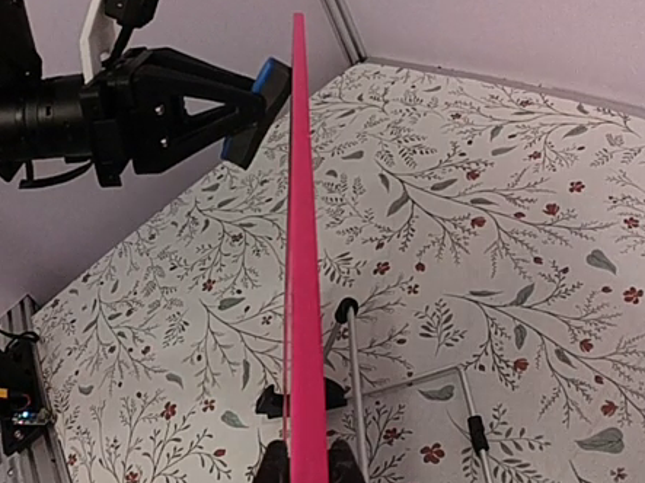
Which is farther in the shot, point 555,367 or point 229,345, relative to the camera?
point 229,345

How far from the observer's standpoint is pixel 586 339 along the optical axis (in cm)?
33.9

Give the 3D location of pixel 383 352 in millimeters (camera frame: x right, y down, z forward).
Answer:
(51, 94, 409)

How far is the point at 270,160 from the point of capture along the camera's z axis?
0.714 metres

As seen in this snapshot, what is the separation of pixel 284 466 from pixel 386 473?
0.282 m

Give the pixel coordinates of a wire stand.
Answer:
(417, 412)

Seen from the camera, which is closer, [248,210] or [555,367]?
[555,367]

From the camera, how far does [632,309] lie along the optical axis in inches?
13.26

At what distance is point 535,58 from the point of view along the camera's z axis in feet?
1.925

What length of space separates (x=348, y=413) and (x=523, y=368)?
0.459 ft

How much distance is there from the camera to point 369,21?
0.806 meters

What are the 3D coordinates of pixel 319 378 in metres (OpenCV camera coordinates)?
(0.000, 0.026, 0.090)

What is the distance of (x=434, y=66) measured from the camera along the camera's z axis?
0.763 m

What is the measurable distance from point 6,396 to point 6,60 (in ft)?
1.344

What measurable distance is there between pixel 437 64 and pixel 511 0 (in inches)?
8.32

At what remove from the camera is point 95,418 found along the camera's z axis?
472 mm

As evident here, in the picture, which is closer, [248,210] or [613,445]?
[613,445]

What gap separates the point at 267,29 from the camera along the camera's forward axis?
788 mm
